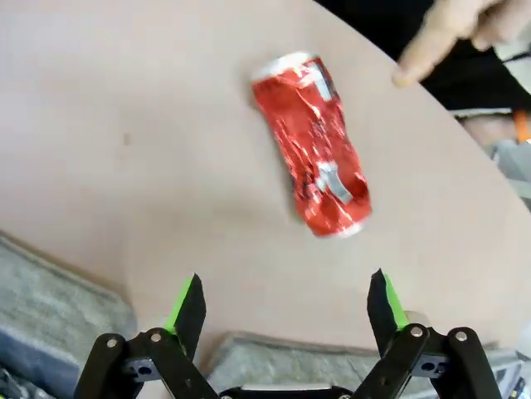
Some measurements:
How wide does the hand have to open to take the red can, in m?
Approximately 0.05 m
For this image, determine the depth of the red can. Measure in m.
Approximately 0.20 m
